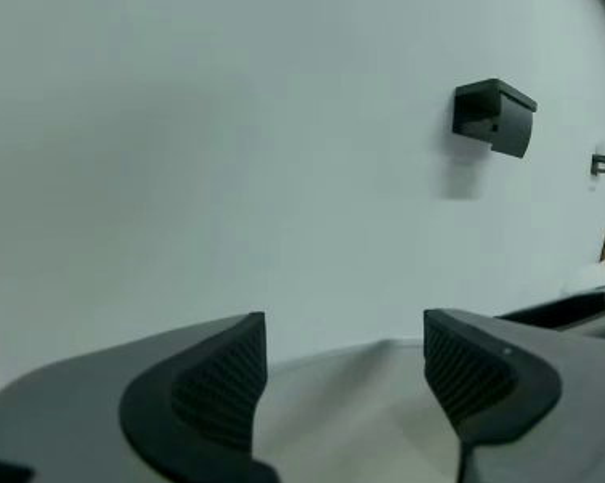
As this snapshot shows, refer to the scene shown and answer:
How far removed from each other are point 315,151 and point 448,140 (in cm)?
28.0

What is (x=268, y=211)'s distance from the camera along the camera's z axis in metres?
0.374

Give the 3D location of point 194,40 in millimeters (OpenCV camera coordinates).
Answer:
(-168, -274, 269)

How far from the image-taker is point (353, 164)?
0.376m

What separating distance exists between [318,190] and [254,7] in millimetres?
305

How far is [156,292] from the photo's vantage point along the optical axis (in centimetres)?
38.0

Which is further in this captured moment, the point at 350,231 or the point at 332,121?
the point at 350,231

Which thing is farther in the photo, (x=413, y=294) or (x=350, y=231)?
(x=413, y=294)

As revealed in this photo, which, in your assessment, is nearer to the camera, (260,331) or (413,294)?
(260,331)

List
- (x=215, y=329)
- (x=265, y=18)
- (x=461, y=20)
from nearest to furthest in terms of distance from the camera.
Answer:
1. (x=215, y=329)
2. (x=265, y=18)
3. (x=461, y=20)

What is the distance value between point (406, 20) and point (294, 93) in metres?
0.268

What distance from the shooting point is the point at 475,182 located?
1.452 feet

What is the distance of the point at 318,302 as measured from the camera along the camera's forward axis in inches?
17.55

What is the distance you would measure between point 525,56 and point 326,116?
0.633 metres

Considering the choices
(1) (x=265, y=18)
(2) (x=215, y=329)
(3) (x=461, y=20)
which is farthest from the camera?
(3) (x=461, y=20)

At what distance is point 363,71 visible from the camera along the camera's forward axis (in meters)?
0.325

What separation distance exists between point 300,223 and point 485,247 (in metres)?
0.483

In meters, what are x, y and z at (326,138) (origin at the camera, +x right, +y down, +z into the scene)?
(0.034, -0.160, 0.354)

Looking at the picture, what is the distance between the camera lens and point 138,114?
0.291 m

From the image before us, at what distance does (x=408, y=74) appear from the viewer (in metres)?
0.338

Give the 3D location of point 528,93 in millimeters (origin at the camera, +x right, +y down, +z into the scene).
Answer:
(608, -389, 400)

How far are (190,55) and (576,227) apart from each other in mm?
1426

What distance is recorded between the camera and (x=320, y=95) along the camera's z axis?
32.9 centimetres
